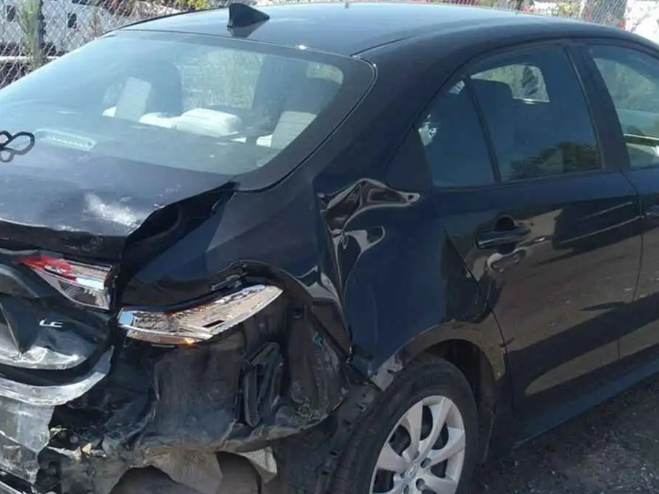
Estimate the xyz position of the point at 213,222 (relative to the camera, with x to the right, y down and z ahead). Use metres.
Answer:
(-0.31, -0.06, 2.81)

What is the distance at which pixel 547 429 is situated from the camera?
3.96m

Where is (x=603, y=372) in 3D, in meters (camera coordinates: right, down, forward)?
(1.08, 0.50, 4.25)

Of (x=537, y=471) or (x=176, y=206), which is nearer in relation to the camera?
(x=176, y=206)

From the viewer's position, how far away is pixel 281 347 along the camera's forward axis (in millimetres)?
2842

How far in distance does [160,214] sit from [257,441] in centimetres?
65

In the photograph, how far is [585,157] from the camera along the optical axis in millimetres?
4041

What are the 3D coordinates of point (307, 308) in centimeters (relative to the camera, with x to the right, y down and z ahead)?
(-6, 16, 285)

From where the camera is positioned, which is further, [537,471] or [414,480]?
[537,471]

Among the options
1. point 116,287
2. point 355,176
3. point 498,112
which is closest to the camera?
point 116,287

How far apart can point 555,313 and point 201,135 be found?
1415 mm

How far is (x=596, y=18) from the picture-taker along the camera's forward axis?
15.6m

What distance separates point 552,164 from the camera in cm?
388

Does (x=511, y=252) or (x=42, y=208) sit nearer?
(x=42, y=208)

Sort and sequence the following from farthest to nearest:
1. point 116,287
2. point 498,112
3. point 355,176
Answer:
point 498,112 > point 355,176 > point 116,287

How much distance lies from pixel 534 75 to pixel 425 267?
3.66 feet

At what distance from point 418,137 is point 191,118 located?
28.5 inches

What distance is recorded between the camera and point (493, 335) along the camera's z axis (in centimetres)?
352

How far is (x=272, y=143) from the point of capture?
3.17m

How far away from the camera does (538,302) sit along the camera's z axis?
3.73m

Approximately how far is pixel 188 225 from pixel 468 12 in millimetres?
1866

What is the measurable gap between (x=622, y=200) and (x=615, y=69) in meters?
0.59

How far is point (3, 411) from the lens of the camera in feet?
8.91
